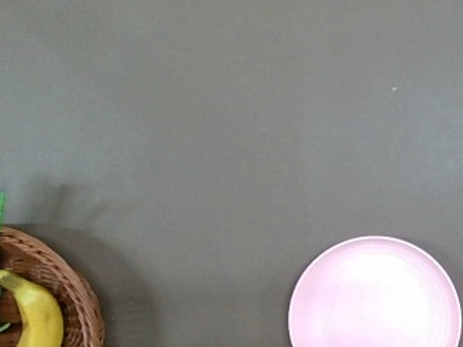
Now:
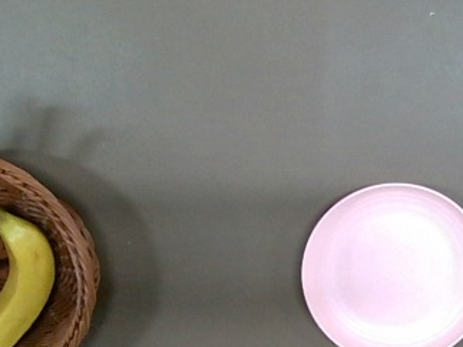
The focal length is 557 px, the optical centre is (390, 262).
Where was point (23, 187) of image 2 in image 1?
[37, 254]
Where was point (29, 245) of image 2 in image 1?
[41, 307]
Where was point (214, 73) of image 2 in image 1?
[207, 149]
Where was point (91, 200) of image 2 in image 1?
[97, 265]
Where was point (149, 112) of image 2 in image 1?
[150, 185]
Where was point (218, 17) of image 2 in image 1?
[210, 102]
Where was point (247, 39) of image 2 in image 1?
[235, 118]
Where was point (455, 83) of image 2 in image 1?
[419, 147]
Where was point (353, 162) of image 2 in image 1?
[332, 220]
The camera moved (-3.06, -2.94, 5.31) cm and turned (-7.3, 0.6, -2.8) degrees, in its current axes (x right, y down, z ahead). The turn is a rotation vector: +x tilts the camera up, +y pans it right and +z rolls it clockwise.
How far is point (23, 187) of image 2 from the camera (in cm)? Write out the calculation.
Match in image 1: (37, 254)
Lens distortion: too large to triangulate
Depth: about 51.1 cm
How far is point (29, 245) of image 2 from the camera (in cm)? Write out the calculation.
Match in image 1: (41, 307)
Lens distortion: too large to triangulate
Depth: about 54.0 cm
